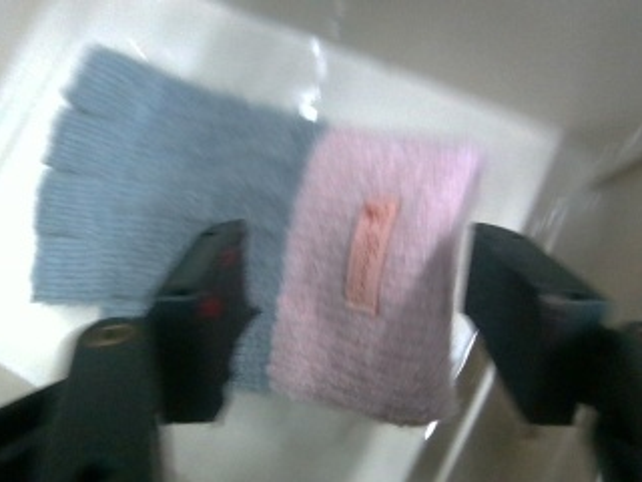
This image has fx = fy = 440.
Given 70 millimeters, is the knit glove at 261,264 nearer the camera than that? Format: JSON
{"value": false}
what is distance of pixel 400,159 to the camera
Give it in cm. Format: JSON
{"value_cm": 11.4}
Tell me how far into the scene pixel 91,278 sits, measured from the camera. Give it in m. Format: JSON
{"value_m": 0.149}
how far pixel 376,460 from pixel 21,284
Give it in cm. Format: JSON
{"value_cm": 15.8}
